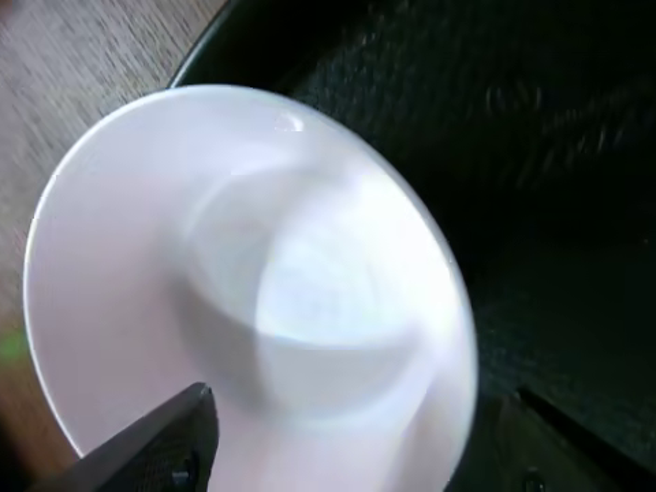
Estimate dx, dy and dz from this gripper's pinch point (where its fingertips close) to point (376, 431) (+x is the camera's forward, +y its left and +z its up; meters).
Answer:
(0.032, -0.008, -0.019)

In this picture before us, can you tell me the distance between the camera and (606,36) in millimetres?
108

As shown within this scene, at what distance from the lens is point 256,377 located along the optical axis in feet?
0.471

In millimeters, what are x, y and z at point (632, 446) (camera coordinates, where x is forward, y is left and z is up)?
(121, -88, -58)

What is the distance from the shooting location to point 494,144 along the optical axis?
122 millimetres

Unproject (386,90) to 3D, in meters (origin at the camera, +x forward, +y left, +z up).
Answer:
(0.131, -0.017, 0.046)

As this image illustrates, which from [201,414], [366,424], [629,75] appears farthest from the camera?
[366,424]

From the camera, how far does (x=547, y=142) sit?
117 mm

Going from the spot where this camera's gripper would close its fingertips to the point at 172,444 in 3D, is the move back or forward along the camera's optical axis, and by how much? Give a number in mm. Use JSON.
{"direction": "back", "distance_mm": 20}

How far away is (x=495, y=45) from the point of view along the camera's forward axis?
0.118 m

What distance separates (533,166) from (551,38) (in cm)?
3.4

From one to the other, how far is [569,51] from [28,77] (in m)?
0.197

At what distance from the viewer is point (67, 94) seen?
0.177 meters

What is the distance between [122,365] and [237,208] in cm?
5.9

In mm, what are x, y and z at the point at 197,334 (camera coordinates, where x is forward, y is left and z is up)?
(147, 42, -29)

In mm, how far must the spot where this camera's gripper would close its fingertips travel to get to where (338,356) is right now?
38

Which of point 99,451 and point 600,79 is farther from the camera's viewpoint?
point 600,79

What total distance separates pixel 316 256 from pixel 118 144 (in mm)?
59

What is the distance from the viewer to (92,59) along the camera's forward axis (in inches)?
6.72

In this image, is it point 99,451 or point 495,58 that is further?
point 495,58

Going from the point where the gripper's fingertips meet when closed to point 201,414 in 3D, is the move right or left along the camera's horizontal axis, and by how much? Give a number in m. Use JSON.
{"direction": "left", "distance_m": 0.031}

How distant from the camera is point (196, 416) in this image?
8.5 centimetres

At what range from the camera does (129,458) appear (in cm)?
6.3

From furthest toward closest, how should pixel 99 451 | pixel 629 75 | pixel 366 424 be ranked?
pixel 366 424 → pixel 629 75 → pixel 99 451

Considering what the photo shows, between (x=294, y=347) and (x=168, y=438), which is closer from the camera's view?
(x=168, y=438)

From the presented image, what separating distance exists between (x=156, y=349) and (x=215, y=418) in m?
0.055
